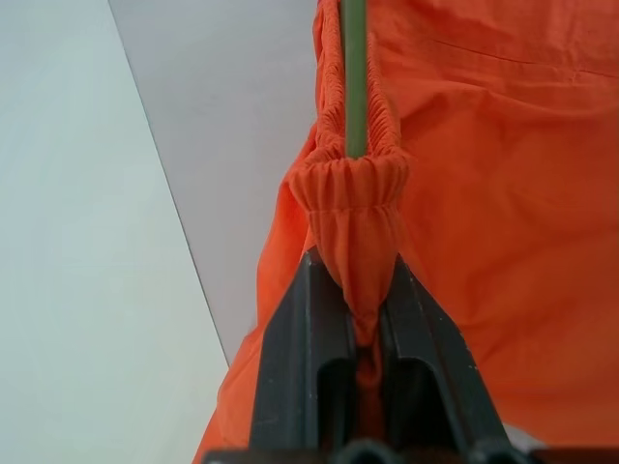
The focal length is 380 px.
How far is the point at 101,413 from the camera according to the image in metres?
0.357

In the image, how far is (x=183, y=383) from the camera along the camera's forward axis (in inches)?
12.83

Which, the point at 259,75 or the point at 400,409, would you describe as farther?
the point at 259,75

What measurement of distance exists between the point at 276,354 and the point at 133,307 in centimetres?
33.9

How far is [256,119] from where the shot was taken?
0.331 m

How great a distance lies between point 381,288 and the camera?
68 millimetres

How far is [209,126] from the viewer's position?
35.1cm

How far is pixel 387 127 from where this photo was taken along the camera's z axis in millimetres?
72

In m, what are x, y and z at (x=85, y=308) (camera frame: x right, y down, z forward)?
(-0.224, 0.077, 0.381)

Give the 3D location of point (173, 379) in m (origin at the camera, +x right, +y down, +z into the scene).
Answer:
(-0.117, 0.128, 0.330)

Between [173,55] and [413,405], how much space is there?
0.409 m

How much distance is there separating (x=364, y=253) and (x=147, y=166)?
35.7 centimetres

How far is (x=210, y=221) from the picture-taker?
0.336 metres

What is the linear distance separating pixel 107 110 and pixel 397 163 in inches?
16.98

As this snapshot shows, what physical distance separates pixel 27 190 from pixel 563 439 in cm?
54.3

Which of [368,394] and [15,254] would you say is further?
[15,254]

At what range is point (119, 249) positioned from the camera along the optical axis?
37.4 cm

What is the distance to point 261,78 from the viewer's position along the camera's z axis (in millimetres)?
335

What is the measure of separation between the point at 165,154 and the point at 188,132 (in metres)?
0.031

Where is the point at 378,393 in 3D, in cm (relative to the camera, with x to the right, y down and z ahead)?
(1.3, 2.9, 6.8)
